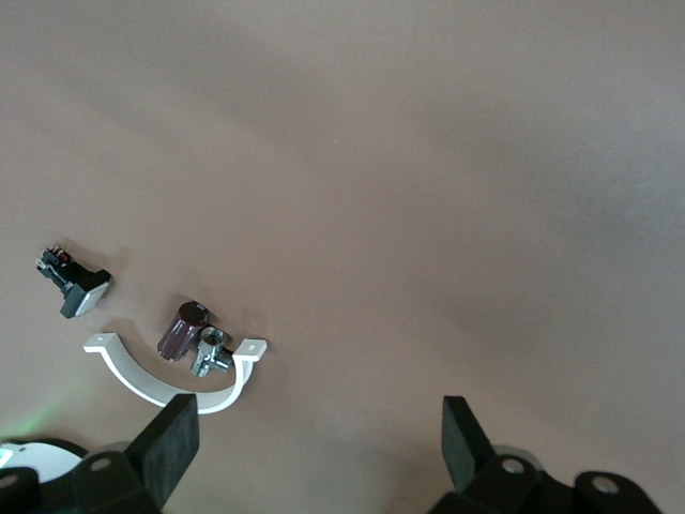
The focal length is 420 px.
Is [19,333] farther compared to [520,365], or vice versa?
[19,333]

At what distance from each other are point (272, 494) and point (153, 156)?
0.442 metres

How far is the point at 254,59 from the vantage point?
286mm

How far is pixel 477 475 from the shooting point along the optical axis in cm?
10.4

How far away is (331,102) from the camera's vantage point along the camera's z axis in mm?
290

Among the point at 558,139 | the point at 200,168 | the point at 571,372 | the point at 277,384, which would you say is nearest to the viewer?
the point at 558,139

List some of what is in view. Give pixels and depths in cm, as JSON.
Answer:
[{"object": "black clip", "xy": [73, 284], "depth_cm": 38.7}]

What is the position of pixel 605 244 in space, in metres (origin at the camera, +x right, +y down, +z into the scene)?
(0.191, -0.012, 0.304)

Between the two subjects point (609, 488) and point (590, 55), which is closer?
point (609, 488)

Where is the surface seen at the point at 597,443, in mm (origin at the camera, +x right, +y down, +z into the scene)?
(243, 176, 396)

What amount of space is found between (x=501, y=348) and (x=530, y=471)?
0.279 meters

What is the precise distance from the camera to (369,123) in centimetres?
29.3

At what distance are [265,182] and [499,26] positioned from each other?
193 mm

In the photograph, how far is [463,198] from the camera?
0.306 metres

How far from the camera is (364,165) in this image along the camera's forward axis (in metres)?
0.308

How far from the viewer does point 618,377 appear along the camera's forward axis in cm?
35.7

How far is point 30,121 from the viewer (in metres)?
0.340

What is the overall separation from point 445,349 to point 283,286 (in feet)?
0.517
